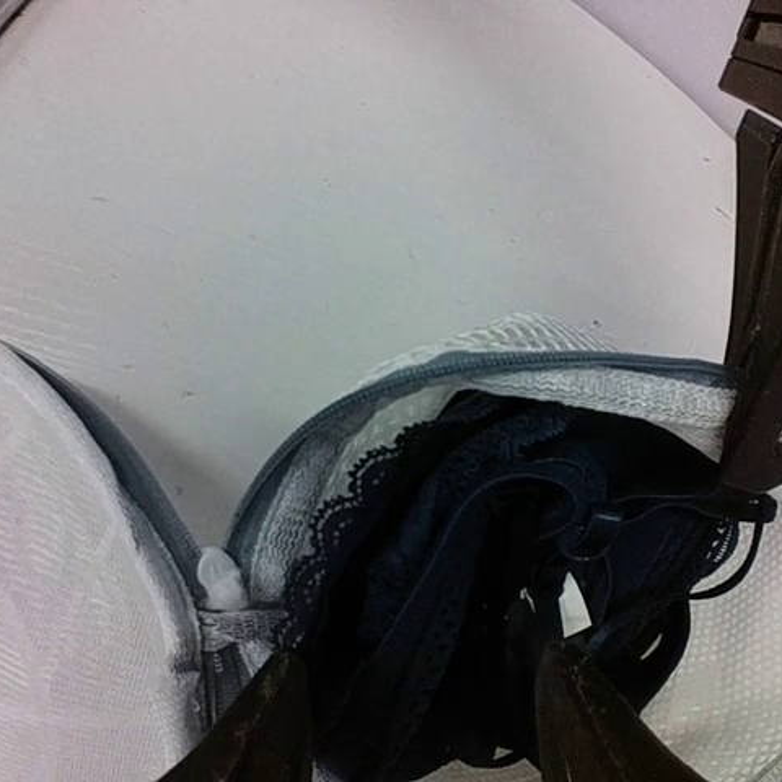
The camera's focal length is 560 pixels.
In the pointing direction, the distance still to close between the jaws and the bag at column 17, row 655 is 1.7 cm.
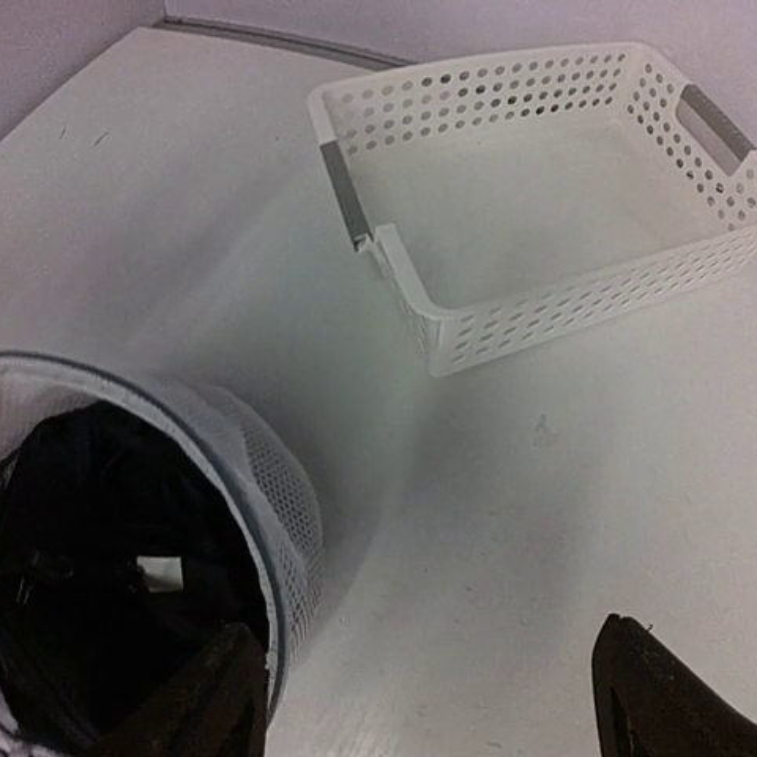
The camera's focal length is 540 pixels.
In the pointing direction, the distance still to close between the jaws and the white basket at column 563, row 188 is 36.5 cm.
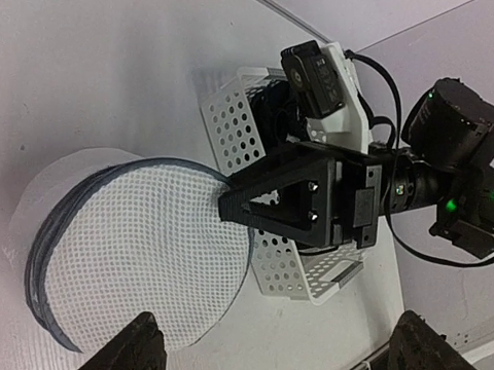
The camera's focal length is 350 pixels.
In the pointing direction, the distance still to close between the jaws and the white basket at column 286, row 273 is 23.5 cm.
